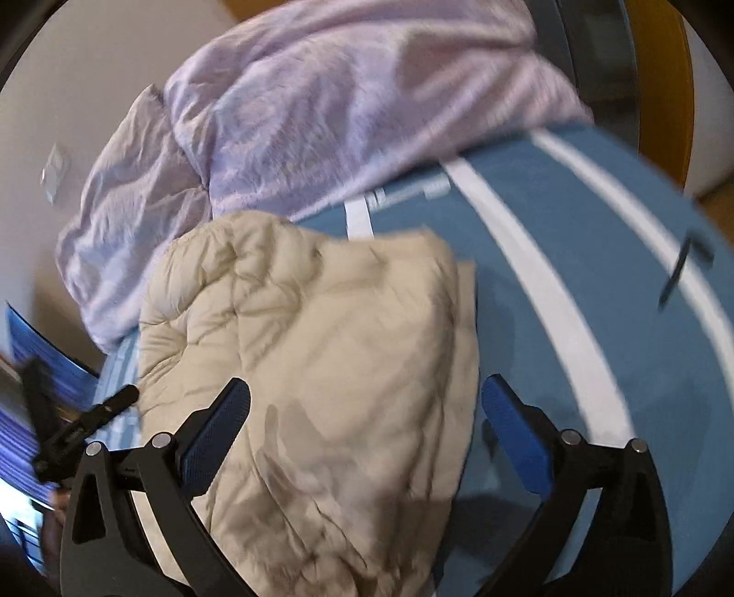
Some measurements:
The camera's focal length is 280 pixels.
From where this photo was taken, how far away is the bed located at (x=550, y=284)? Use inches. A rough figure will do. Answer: Around 7 in
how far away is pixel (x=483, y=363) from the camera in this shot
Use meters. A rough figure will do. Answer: Around 0.16 m
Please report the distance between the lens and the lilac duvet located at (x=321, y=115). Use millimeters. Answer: Around 278 mm
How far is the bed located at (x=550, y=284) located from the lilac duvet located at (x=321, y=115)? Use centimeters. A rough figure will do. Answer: Around 29 cm
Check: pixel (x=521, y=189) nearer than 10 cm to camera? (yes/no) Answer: No
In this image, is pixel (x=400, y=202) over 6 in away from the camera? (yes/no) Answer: Yes
